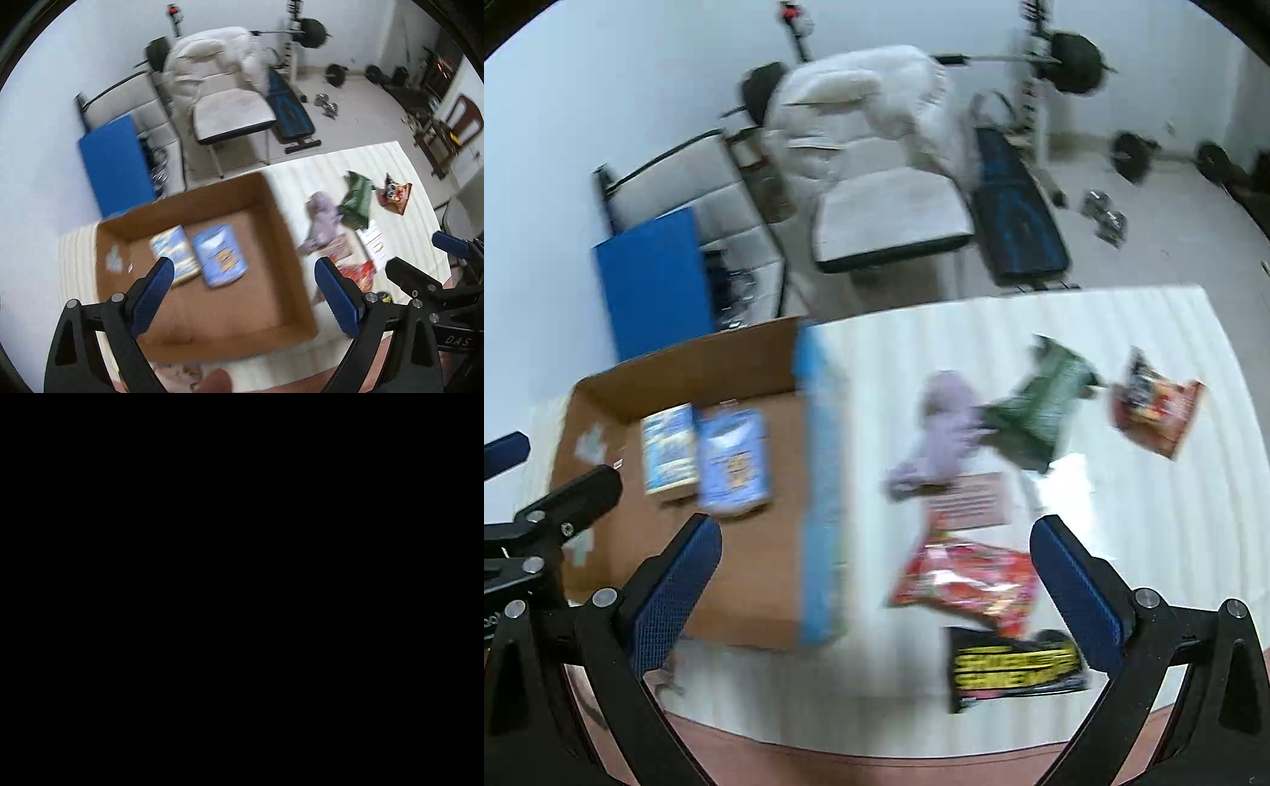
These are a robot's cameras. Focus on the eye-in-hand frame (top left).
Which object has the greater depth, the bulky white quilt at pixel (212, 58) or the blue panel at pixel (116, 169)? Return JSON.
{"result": "bulky white quilt"}
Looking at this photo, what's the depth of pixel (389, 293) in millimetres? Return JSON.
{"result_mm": 274}
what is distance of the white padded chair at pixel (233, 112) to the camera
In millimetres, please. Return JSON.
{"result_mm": 915}
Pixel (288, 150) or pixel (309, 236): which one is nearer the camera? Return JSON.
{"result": "pixel (309, 236)"}
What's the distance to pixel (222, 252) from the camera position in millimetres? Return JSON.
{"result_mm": 307}
